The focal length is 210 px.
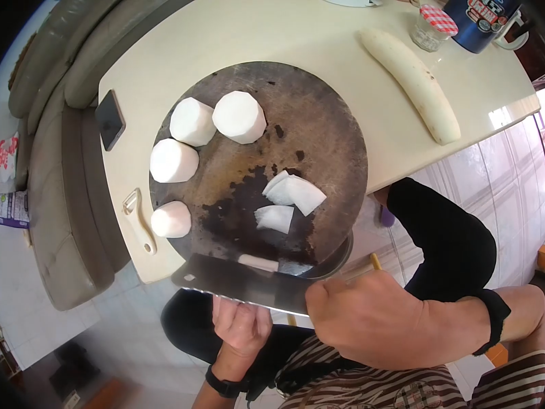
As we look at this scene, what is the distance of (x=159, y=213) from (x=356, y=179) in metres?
0.246

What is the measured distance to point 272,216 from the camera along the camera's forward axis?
250 millimetres

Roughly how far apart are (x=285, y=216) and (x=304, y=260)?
0.197ft

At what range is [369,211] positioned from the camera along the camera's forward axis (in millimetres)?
701

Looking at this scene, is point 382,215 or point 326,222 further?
point 382,215

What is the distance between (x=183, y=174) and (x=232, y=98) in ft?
0.366

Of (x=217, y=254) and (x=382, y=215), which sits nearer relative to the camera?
(x=217, y=254)

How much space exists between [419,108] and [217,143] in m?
0.289

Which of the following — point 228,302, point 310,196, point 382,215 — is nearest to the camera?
point 228,302

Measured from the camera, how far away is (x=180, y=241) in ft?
0.940

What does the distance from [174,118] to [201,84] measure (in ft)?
0.251

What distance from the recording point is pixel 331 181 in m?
0.238

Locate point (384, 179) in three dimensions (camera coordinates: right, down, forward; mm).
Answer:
(156, -36, 261)

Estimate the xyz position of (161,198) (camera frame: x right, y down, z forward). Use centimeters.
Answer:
(-16.8, -1.0, 28.8)

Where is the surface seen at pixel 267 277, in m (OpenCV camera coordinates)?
(-0.006, 0.082, 0.228)

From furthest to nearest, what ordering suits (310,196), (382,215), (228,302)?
1. (382,215)
2. (310,196)
3. (228,302)

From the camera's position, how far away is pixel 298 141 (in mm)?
244

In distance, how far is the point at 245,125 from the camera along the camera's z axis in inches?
8.41

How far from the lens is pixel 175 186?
0.279m

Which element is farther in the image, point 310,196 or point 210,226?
point 210,226

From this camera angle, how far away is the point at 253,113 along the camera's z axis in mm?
210

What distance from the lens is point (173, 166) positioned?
0.232 metres

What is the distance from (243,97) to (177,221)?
174 millimetres
